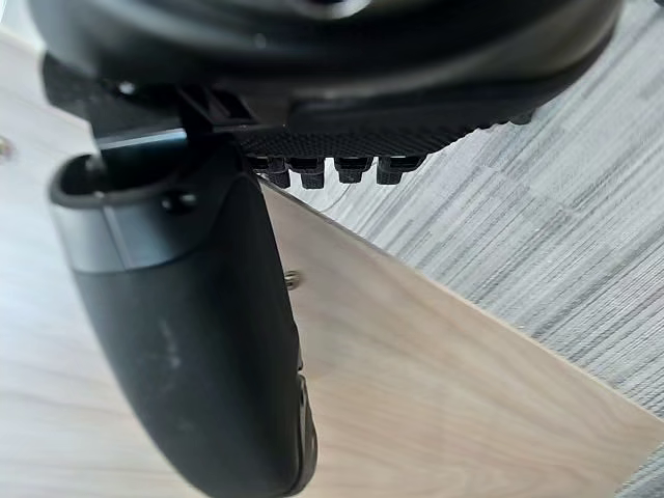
> What depth would a depth sensor at the camera report for the point at (66, 417)? Report lengths in m. Format: JSON
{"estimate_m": 0.110}
> From where this photo was taken, how far away is the point at (574, 160)? Report lengths in m. Format: JSON
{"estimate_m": 0.708}
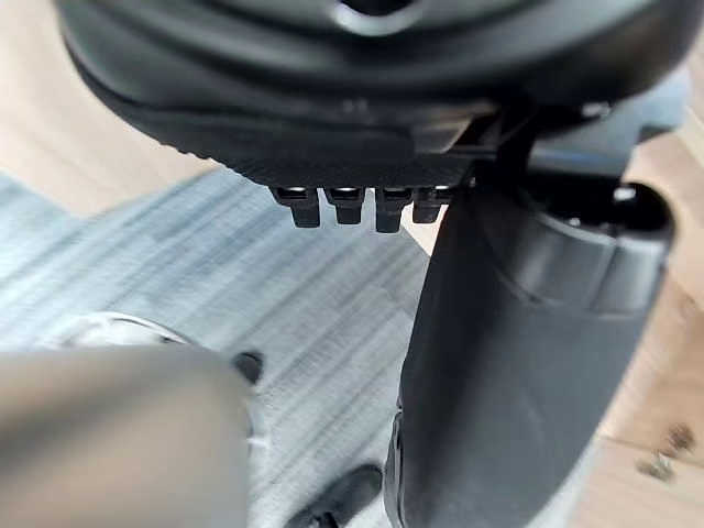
> What depth would a depth sensor at the camera report for the point at (320, 452)? Report lengths in m. Format: JSON
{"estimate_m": 0.566}
> From where this photo was taken, how far away is the point at (609, 411)? Report lengths in m. Format: JSON
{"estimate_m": 0.585}
